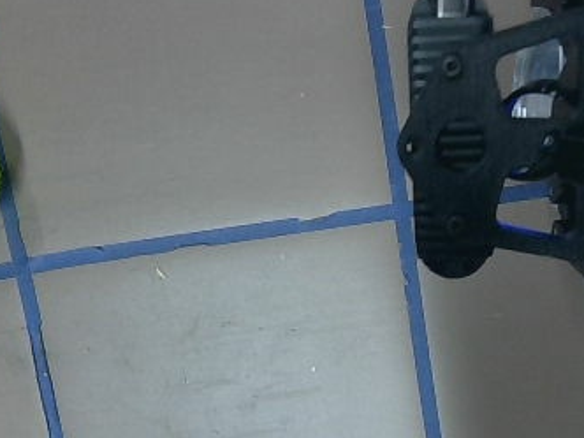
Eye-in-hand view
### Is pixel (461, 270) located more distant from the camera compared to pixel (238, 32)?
No

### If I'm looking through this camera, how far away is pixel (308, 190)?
About 20.1in

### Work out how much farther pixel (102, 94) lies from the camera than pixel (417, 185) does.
About 11.0in

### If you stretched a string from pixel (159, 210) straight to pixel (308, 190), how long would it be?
About 3.7in

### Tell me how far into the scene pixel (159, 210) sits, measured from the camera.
About 20.7in

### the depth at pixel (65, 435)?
About 21.3in

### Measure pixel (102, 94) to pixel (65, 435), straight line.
About 8.5in

